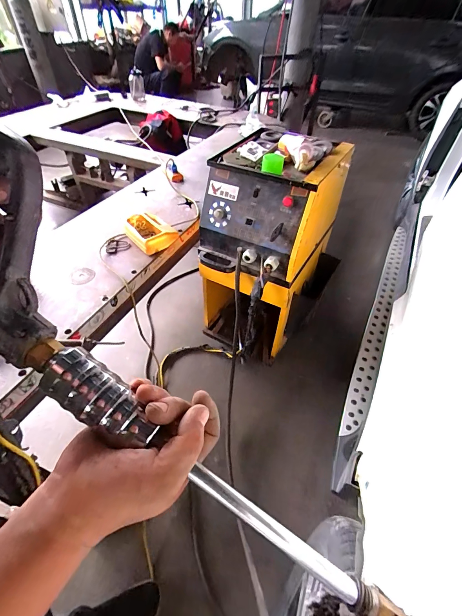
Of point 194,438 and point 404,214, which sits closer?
point 194,438

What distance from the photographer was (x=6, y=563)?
19.4 cm

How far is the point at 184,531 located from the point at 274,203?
108.7 centimetres

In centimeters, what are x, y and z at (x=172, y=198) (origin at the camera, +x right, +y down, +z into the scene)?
(-30.4, -57.3, 158.6)

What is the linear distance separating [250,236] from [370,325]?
26.99 inches

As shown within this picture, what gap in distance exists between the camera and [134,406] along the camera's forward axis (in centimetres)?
25.6

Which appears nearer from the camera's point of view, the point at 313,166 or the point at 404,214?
the point at 313,166

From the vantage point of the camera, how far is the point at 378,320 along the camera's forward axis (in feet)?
4.374

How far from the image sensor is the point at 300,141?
98.5 centimetres

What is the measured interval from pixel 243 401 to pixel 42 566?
124.5cm

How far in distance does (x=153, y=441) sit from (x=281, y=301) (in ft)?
3.041

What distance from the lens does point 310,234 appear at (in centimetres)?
102.5

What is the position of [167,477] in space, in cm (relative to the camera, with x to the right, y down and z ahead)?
(-4.5, 12.0, 21.6)

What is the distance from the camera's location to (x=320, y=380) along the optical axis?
1.339 metres

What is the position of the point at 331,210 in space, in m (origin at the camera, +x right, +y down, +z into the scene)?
(0.355, -0.347, 1.075)

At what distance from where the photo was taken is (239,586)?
2.875ft

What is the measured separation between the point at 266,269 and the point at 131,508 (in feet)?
2.897

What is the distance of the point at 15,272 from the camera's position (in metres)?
0.248

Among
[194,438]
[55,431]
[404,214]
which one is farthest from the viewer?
[404,214]

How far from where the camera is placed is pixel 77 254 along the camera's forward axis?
3.883ft

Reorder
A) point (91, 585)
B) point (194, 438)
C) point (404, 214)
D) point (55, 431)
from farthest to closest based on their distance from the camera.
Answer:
1. point (404, 214)
2. point (55, 431)
3. point (91, 585)
4. point (194, 438)

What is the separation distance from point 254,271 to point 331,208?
352 millimetres

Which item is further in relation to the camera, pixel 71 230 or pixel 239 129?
pixel 239 129
